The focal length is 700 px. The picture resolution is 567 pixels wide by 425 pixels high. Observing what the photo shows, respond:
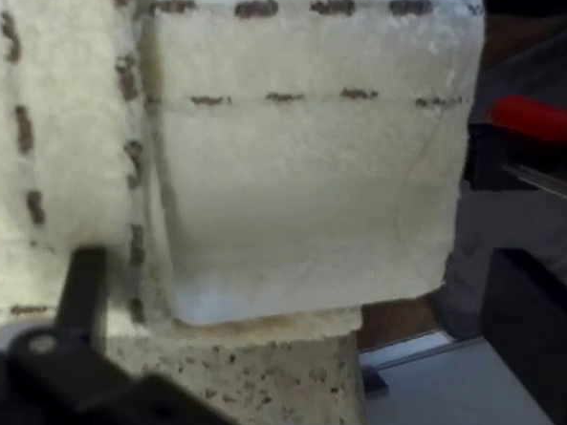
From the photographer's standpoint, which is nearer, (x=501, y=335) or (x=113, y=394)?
(x=113, y=394)

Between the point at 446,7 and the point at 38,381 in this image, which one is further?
the point at 446,7

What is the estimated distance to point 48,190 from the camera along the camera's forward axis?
0.466 ft

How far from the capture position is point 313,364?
0.222 meters

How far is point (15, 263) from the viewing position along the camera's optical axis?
164 millimetres

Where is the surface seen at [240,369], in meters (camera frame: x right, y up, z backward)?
(-0.013, -0.048, -0.215)

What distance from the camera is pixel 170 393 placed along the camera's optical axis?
0.310 feet

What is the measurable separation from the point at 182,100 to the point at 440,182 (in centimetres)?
6.7

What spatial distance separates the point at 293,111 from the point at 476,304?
1.169 meters

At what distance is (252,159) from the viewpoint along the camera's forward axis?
16.8 cm

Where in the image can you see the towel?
[70, 128]

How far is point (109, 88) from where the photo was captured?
0.134m

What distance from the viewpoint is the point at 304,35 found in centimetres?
16.1

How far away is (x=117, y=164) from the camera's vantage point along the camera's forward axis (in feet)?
0.457

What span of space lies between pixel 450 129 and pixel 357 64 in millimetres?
29

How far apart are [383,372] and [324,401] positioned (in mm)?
1096

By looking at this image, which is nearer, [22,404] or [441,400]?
[22,404]

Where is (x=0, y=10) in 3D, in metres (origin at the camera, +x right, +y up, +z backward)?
(-0.053, 0.039, -0.125)
